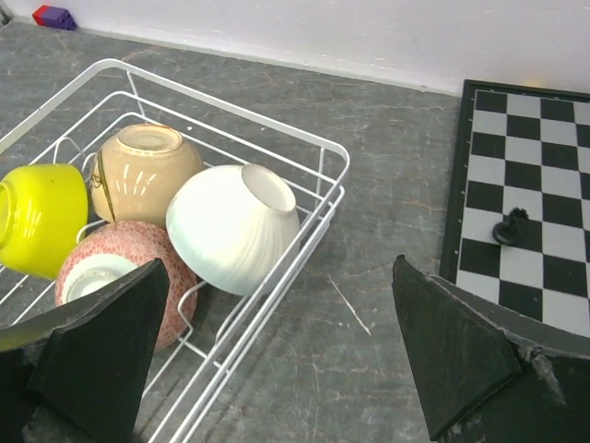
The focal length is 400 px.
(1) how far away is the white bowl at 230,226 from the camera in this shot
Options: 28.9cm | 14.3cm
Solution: 28.9cm
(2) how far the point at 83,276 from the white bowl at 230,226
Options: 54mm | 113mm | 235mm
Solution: 113mm
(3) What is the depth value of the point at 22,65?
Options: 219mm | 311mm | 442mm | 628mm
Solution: 628mm
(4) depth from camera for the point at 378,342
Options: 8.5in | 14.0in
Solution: 14.0in
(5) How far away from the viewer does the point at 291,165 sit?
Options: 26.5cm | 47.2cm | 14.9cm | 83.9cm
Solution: 47.2cm
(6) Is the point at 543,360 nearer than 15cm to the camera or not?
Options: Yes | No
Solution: Yes
